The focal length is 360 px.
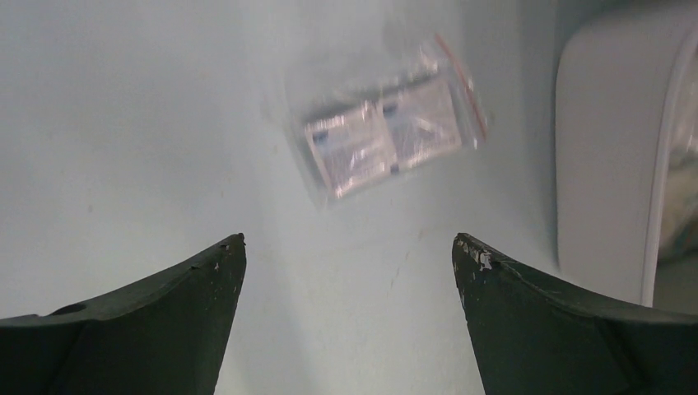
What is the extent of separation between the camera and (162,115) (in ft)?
0.72

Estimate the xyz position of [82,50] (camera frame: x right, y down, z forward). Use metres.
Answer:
(-0.156, -0.086, 0.204)

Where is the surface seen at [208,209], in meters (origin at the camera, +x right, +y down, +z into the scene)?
(-0.099, 0.008, 0.244)

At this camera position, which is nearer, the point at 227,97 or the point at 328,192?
the point at 227,97

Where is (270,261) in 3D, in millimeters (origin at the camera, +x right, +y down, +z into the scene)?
(-60, 47, 263)

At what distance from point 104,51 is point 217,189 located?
0.337 feet

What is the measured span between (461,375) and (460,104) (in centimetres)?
24.8

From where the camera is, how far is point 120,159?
0.23m

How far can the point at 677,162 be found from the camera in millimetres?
268

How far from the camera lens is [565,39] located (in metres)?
0.25

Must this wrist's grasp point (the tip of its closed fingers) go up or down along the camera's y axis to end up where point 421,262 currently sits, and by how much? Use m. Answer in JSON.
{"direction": "down", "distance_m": 0.033}

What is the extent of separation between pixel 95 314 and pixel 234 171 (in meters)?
0.18

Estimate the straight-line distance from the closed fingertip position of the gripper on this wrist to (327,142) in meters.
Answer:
0.10

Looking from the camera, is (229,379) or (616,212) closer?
(616,212)

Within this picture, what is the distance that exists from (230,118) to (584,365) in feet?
0.72

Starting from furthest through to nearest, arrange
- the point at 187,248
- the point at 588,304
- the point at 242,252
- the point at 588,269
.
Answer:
the point at 588,269 → the point at 187,248 → the point at 242,252 → the point at 588,304

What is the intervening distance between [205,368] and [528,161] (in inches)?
10.10

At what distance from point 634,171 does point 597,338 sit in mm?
198

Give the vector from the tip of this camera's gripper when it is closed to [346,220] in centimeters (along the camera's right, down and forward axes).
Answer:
(-0.2, -0.3, 11.3)

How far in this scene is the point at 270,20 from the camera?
0.702 ft

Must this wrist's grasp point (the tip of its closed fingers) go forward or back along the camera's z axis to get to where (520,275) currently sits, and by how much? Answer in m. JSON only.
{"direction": "back", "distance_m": 0.053}

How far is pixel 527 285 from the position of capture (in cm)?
8.9

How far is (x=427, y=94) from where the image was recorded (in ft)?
0.79

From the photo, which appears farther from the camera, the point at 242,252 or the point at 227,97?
the point at 227,97

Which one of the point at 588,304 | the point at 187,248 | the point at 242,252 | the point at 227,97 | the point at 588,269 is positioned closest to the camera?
the point at 588,304

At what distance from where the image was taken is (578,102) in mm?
238

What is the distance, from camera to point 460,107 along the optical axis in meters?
0.25
